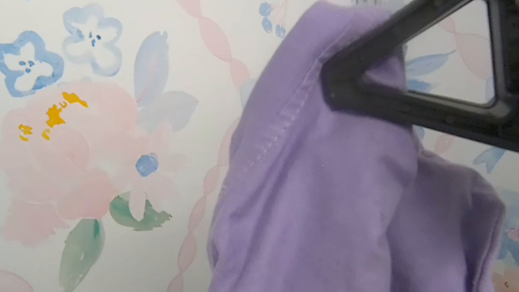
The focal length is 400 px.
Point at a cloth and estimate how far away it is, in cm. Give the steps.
Location: (355, 243)
Endpoints: (209, 252), (493, 260)
Size in pixels = sqrt((493 - 209)**2 + (260 - 252)**2) = 284 px
True size ~ 10.7 cm
Depth = focal length * true size / size in pixels = 400 * 10.7 / 284 = 15.1 cm
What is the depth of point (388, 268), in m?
0.145
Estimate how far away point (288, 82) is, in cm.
15.4
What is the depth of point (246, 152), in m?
0.157
